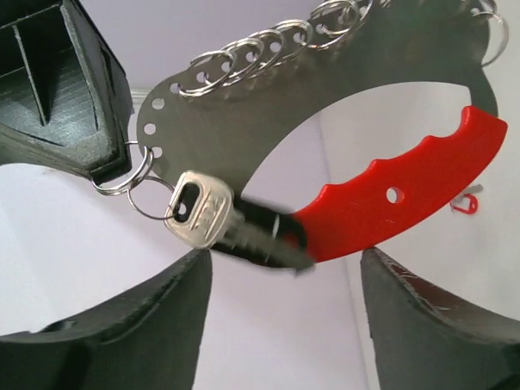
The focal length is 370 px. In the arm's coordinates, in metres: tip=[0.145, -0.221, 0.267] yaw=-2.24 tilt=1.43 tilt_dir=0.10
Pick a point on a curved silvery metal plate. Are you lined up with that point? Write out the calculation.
Curved silvery metal plate: at (216, 129)
Spot straight below the gripper: right of the picture
Error right in the picture ≈ 0.017 m (measured in the arm's xy plane; from this camera angle, the point appears left of the landing spot)
Error up in the picture ≈ 0.046 m
Picture right, in the arm's axes = (cos(yaw), sin(yaw)) = (cos(-2.24), sin(-2.24)) = (-0.620, -0.784)
Picture up, in the arm's axes = (-sin(yaw), cos(yaw)) = (0.784, -0.620)
Move = error right × picture right + error up × picture up = 0.017 × (-0.620, -0.784) + 0.046 × (0.784, -0.620) = (0.026, -0.042) m
Target = tip + move = (0.145, -0.221) + (0.026, -0.042) = (0.171, -0.263) m
Distance to move = √(0.026² + (-0.042)²) = 0.049 m
Lined up (within 0.02 m)? 0.049 ≥ 0.02, so no
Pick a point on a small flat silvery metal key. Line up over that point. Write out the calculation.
Small flat silvery metal key: at (198, 209)
Spot straight below the gripper: right of the picture
Error right in the picture ≈ 0.020 m (measured in the arm's xy plane; from this camera angle, the point appears left of the landing spot)
Error up in the picture ≈ 0.020 m
Picture right, in the arm's axes = (cos(yaw), sin(yaw)) = (cos(-2.24), sin(-2.24)) = (-0.620, -0.784)
Picture up, in the arm's axes = (-sin(yaw), cos(yaw)) = (0.784, -0.620)
Move = error right × picture right + error up × picture up = 0.020 × (-0.620, -0.784) + 0.020 × (0.784, -0.620) = (0.003, -0.028) m
Target = tip + move = (0.145, -0.221) + (0.003, -0.028) = (0.148, -0.249) m
Distance to move = √(0.003² + (-0.028)²) = 0.028 m
Lined up before moving (within 0.02 m)? 0.028 ≥ 0.02, so no
